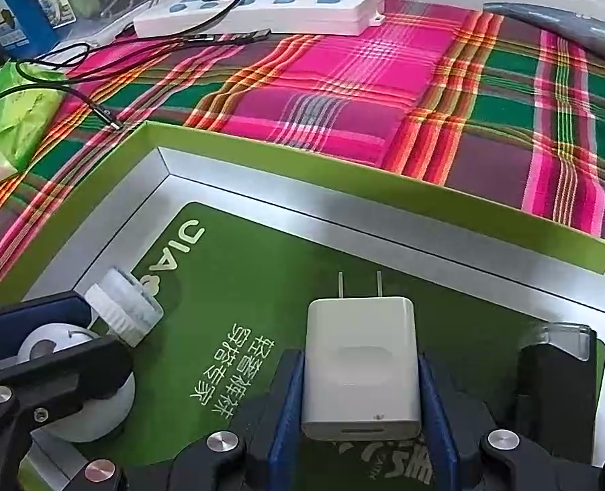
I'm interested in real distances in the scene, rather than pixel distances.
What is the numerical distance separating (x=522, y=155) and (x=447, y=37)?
0.161 meters

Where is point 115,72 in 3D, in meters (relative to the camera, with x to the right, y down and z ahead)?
(-0.175, -0.157, 0.326)

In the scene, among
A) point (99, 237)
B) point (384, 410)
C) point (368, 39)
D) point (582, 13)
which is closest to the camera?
point (384, 410)

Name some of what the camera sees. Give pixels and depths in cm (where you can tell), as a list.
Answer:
- green tissue pack (5, 131)
- shallow green-rimmed box (360, 205): 15.0 cm
- white power strip (260, 4): 31.3 cm
- white plug charger (360, 366): 10.9 cm
- clear cap (575, 342)
- white rounded toy (92, 406): 11.5 cm

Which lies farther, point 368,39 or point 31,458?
point 368,39

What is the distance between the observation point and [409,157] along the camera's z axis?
0.609ft

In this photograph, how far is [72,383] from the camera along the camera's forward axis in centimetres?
10.3

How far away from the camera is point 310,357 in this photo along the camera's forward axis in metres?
0.114

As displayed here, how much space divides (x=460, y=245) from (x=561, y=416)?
0.070 metres

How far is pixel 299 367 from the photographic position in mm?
110

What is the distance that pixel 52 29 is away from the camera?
0.474 metres

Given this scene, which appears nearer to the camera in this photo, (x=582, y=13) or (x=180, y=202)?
(x=180, y=202)

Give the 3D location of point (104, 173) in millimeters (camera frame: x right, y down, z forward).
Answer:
(-91, -33, 172)

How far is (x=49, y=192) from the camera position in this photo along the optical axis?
0.230m

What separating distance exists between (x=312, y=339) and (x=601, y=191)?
148 mm

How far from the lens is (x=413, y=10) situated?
0.323 metres

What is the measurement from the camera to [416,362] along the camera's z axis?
108 millimetres
